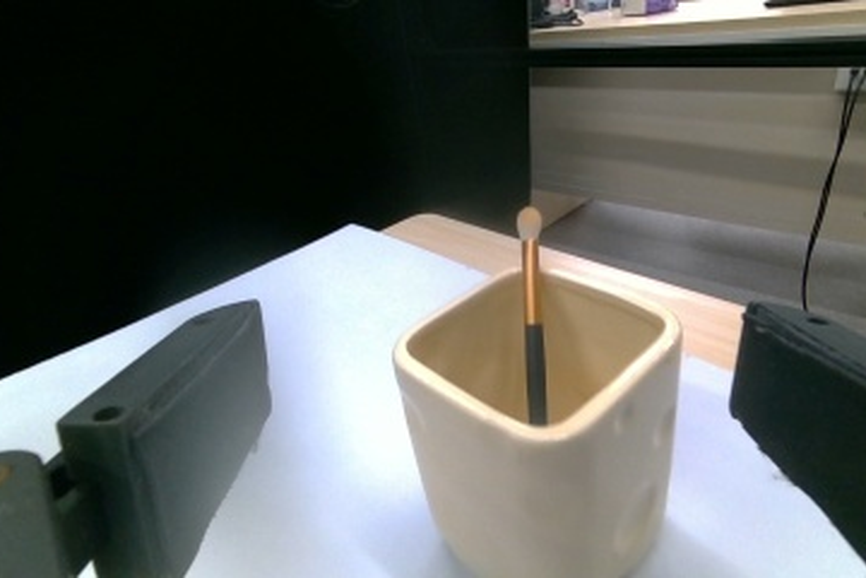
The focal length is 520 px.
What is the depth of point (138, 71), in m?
0.91
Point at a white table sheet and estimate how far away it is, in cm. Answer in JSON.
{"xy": [321, 514], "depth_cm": 26.5}
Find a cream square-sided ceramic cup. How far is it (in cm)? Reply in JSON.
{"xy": [544, 492], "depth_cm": 15.5}
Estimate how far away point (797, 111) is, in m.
1.15
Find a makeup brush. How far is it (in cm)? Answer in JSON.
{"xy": [530, 222], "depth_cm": 22.3}
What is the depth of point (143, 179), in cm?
96.5
